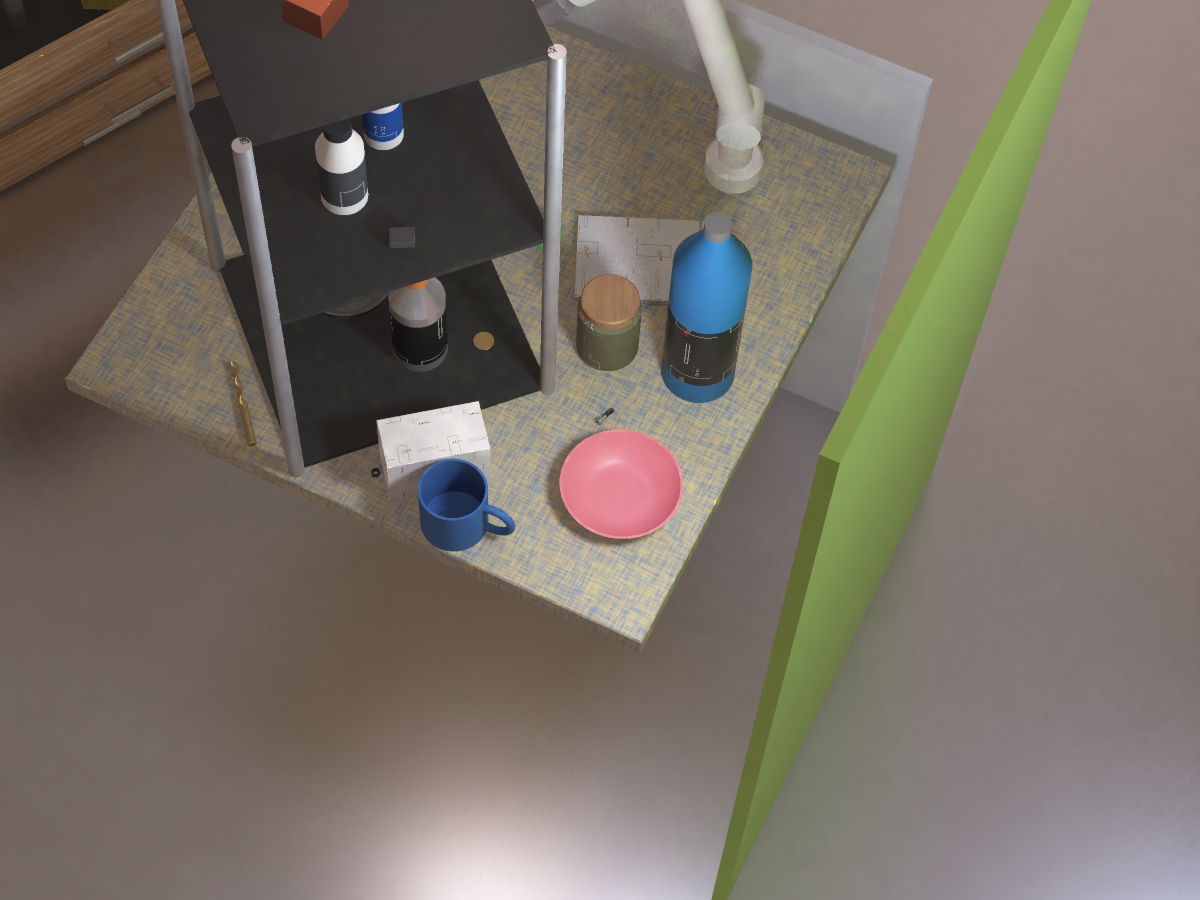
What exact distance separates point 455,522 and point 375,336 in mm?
306

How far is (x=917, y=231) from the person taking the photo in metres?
3.712

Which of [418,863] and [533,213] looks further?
[418,863]

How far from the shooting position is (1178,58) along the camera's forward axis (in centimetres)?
389.9

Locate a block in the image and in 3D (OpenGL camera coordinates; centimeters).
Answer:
(402, 237), at (-20.8, 22.4, -245.3)

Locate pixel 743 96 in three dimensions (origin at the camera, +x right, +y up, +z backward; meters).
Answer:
(0.170, 0.419, -2.757)

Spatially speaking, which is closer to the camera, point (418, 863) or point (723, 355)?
point (723, 355)

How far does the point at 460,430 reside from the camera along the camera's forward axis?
263.2cm

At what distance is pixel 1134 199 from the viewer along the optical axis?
3757 mm

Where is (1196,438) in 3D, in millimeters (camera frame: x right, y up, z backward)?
(910, 18, -3546)

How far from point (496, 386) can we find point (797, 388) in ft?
2.975

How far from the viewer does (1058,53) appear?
243.2cm

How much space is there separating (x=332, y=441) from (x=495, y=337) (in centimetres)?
23.6

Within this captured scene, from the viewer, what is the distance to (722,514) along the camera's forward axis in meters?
3.455

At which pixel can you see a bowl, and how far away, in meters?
[621,484], 2.689 meters

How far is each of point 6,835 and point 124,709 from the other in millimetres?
235

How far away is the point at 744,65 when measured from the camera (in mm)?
2966

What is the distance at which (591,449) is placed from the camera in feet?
8.825
